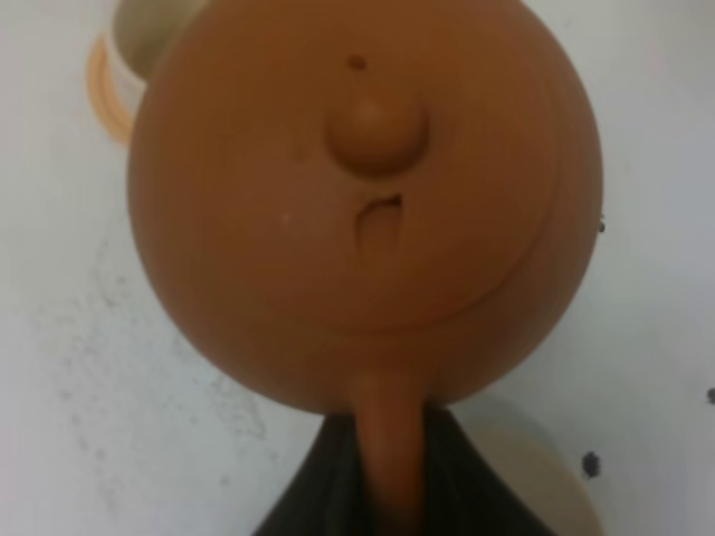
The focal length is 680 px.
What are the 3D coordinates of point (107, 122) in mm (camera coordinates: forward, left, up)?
(265, 98, 57)

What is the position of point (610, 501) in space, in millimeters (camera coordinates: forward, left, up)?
(279, -102, -95)

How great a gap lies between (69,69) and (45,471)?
15.2 cm

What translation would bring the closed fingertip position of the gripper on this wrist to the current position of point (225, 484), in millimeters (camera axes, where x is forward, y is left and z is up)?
(124, 51, -47)

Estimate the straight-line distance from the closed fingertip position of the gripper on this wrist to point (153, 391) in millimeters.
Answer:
149

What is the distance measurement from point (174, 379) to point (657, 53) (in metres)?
0.286

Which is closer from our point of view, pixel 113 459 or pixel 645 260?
pixel 113 459

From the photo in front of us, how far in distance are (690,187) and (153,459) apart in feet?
0.895

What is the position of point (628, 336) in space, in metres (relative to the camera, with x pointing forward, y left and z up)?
(0.302, -0.118, -0.030)

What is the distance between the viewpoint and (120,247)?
257 millimetres

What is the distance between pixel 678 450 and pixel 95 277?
0.814ft

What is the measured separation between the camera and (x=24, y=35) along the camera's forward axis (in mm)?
270

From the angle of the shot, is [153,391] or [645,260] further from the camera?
[645,260]

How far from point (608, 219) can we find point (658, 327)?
0.176ft

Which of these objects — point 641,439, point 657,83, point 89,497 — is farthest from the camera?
point 657,83

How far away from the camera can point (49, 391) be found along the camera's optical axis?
23.9 centimetres

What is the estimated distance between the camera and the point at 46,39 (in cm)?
27.2

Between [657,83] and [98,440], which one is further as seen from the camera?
[657,83]

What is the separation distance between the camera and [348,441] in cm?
10.3

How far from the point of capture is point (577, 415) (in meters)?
0.285

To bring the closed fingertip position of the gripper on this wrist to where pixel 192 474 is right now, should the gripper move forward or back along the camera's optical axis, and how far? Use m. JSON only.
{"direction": "forward", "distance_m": 0.123}

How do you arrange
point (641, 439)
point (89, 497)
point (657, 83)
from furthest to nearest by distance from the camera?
point (657, 83) → point (641, 439) → point (89, 497)

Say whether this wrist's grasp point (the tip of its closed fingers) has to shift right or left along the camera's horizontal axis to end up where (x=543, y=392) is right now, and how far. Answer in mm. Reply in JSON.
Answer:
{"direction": "right", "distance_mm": 74}

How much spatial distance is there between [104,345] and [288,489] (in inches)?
6.99

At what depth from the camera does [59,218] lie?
0.255 meters

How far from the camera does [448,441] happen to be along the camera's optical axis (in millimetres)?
101

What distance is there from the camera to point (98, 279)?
0.827ft
